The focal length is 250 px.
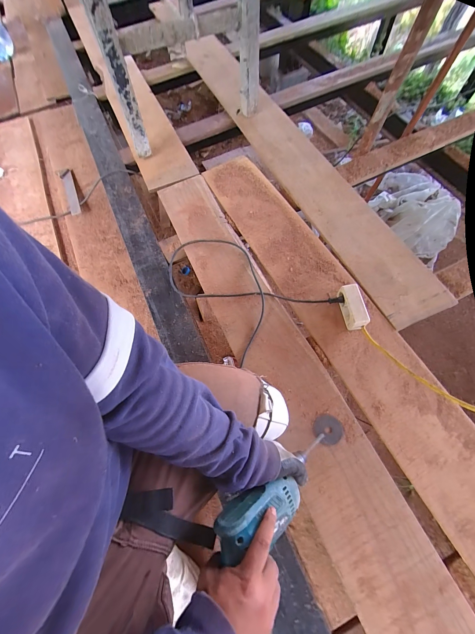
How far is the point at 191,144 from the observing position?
1084 millimetres

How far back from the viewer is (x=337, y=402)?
0.581 m

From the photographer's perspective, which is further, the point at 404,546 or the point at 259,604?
the point at 404,546

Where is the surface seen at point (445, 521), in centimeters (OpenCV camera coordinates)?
(41.1, 40.4, 49.4)

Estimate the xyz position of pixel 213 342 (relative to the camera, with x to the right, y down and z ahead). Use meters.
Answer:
(-0.135, 0.140, 1.379)

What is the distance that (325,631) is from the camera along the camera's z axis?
1.468ft

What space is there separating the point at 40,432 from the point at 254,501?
1.024 ft

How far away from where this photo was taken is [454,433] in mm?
552

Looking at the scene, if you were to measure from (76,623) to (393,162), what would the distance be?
4.504ft

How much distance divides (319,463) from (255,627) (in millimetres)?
305

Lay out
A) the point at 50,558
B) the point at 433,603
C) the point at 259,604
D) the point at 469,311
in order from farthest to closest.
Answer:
the point at 469,311 > the point at 433,603 > the point at 259,604 > the point at 50,558

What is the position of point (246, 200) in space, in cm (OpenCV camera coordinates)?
(3.2, -39.9, 85.6)

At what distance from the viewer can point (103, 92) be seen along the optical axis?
1.227 m

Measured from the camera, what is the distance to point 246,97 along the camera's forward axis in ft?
3.594

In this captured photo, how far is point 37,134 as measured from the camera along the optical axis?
1.326 m

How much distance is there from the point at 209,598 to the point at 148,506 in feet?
0.382

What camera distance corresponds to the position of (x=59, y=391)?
166 millimetres

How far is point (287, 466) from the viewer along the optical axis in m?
0.391

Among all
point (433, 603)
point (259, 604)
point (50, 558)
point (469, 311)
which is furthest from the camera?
point (469, 311)

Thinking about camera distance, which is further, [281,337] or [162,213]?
[162,213]

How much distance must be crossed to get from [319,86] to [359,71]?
30.9cm

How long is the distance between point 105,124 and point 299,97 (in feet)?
3.150

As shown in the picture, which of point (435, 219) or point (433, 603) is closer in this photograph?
point (433, 603)
